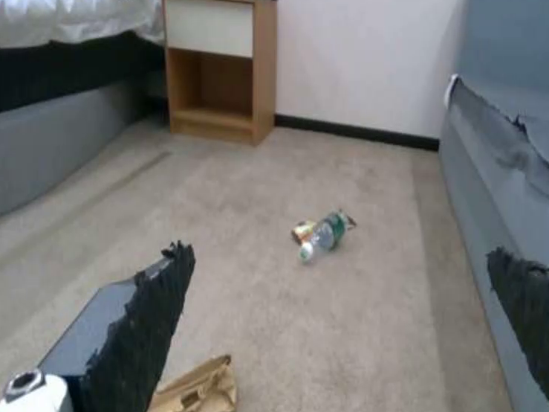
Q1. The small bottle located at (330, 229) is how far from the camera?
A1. 37.1 in.

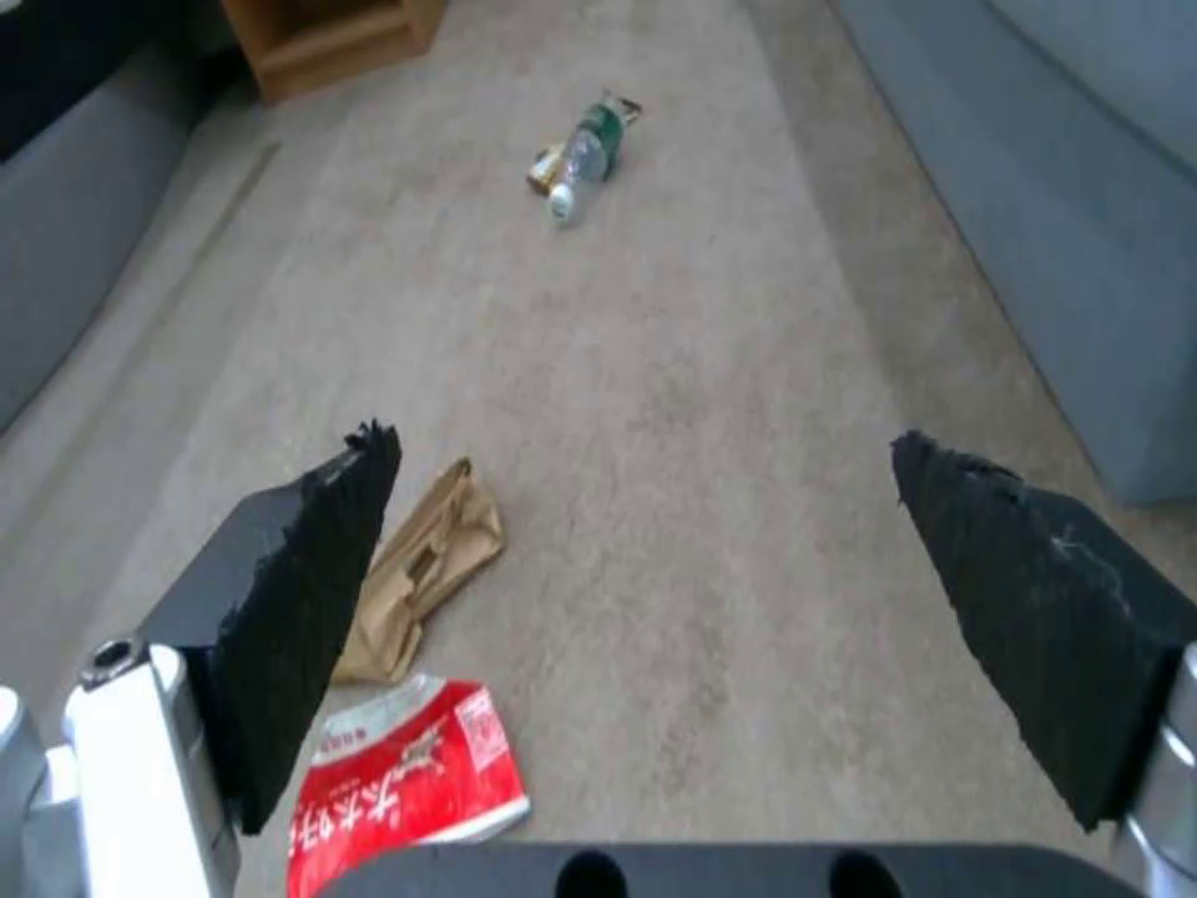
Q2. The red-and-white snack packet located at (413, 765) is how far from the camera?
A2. 16.4 in.

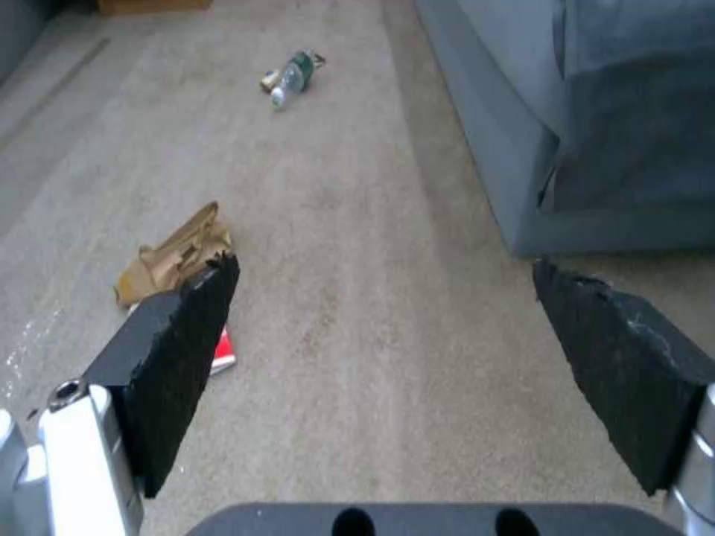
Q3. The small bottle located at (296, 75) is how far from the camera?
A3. 36.0 in.

